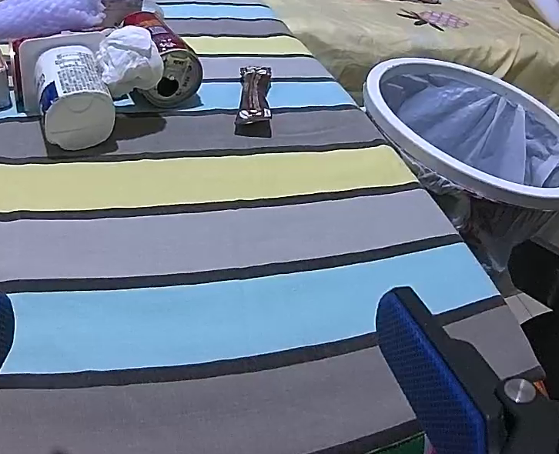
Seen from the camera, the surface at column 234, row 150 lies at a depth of 314 mm.
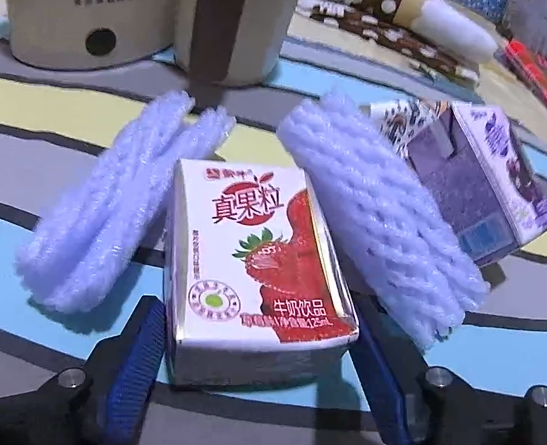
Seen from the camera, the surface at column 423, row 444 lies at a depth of 65 mm.
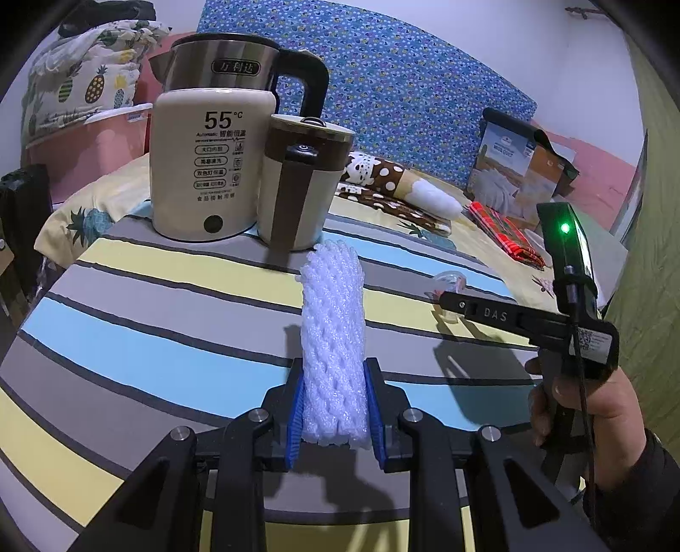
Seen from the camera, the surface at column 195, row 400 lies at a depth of 132 mm.
